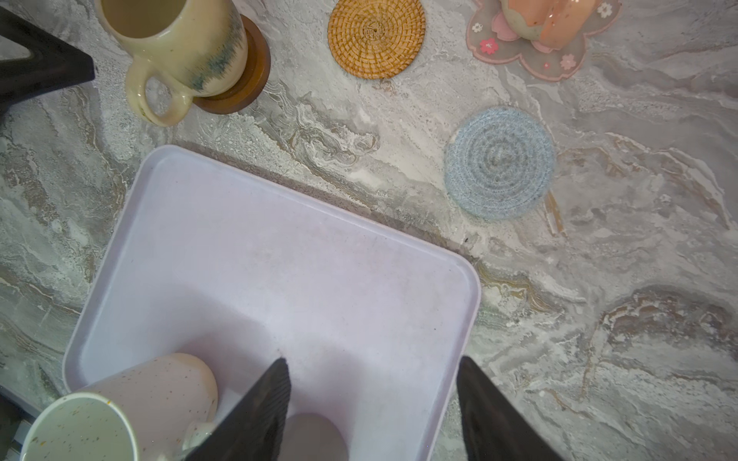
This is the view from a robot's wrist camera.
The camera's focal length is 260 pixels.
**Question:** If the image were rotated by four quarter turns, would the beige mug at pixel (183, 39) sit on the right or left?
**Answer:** Left.

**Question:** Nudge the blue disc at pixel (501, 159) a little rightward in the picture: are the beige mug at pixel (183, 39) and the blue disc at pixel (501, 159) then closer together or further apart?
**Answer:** Further apart.

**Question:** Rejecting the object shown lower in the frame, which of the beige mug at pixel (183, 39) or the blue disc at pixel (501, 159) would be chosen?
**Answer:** The beige mug.

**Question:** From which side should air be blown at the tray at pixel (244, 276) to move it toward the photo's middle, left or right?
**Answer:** Left.

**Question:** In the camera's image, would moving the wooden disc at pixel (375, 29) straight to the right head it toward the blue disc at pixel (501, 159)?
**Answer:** Yes.

